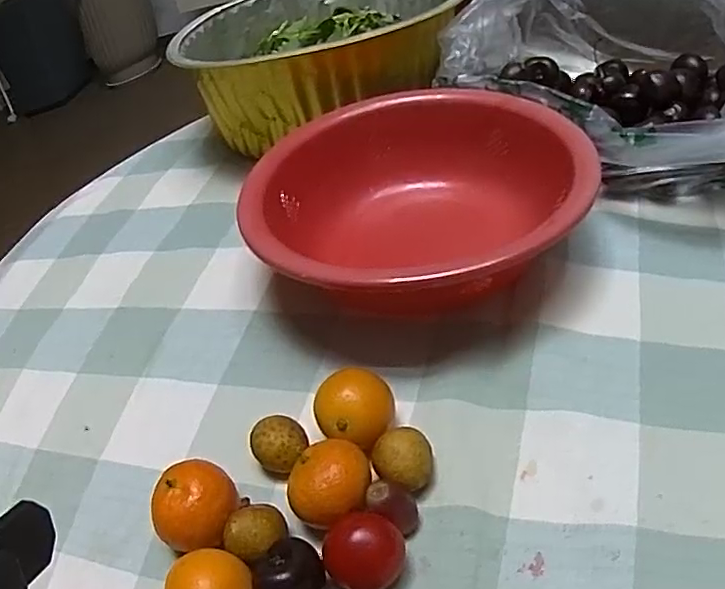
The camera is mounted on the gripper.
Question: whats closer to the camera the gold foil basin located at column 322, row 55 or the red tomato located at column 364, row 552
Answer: the red tomato

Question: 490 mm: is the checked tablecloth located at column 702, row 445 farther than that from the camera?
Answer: no

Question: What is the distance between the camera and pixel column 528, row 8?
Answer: about 434 mm

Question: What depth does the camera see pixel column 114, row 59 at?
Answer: about 2159 mm

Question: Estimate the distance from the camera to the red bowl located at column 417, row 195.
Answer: about 406 mm

